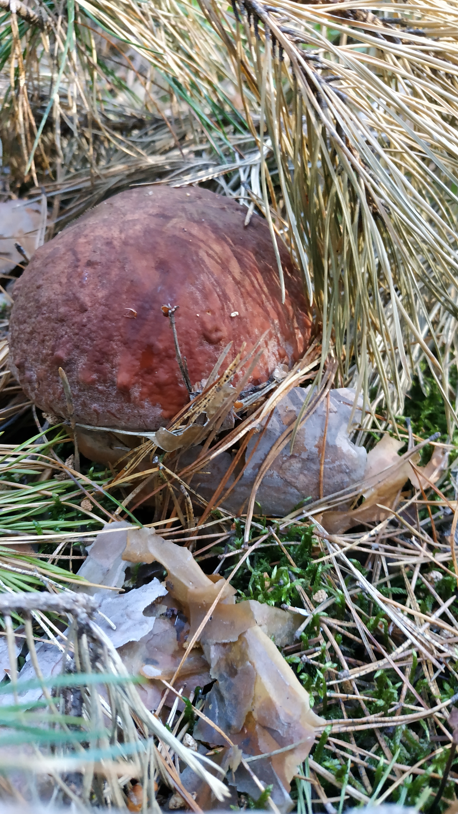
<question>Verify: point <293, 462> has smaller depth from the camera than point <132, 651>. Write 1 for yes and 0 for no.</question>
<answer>0</answer>
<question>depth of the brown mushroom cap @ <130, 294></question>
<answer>around 21 cm</answer>
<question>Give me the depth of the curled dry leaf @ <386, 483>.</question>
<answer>around 24 cm</answer>
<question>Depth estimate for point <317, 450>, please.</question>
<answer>around 23 cm</answer>
